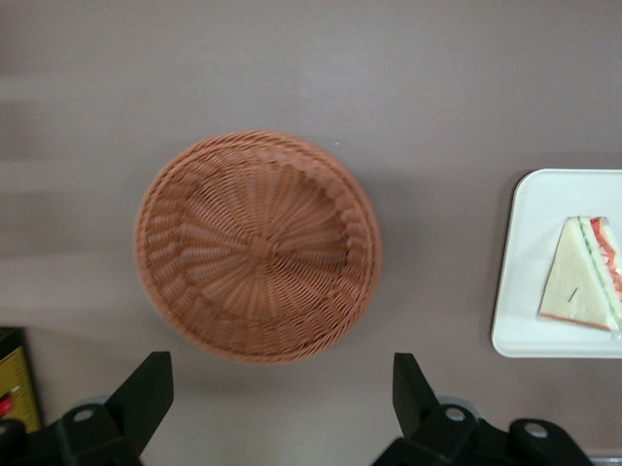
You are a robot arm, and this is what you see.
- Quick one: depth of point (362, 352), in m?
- 0.544 m
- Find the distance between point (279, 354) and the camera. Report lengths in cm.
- 49.0 cm
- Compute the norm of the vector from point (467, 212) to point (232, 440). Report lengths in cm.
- 49.4 cm
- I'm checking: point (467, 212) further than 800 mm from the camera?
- no
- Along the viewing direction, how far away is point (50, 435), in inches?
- 4.0 in
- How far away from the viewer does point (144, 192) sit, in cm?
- 48.0 cm
